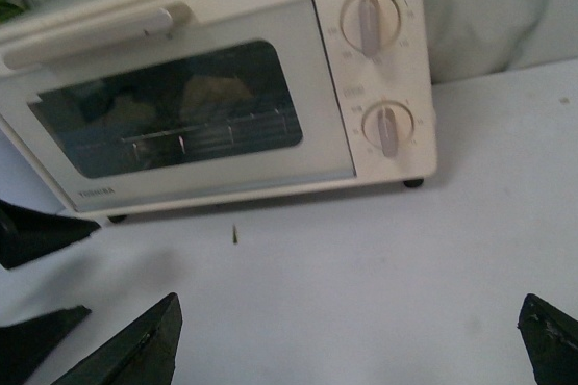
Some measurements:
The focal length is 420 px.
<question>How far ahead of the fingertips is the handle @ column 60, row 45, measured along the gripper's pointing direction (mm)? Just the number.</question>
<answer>217</answer>
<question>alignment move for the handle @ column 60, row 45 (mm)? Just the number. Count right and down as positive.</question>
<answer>(-174, -28)</answer>
